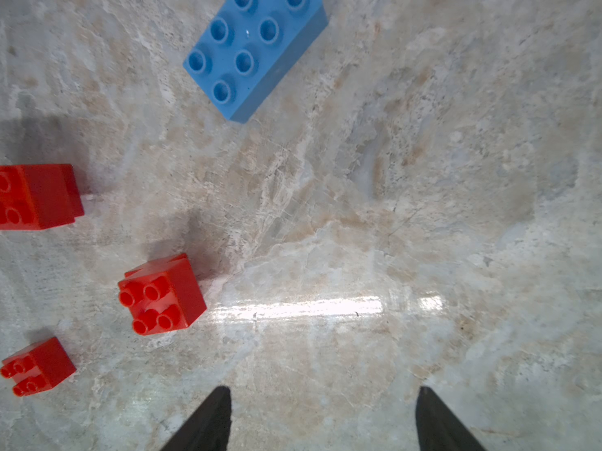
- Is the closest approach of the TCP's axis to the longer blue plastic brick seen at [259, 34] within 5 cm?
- no
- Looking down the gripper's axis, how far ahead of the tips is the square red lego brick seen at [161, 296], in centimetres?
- 5.2 cm forward.
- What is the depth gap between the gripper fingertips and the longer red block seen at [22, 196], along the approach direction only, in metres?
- The longer red block seen at [22, 196]: 0.073 m.
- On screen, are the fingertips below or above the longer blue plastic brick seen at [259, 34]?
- In the photo, the fingertips are below the longer blue plastic brick seen at [259, 34].
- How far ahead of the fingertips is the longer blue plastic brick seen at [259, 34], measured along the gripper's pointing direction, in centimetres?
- 7.9 cm in the pointing direction.
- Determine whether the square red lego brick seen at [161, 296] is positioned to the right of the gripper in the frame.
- no
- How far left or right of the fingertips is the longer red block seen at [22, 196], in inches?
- Approximately 6.3 in to the left.
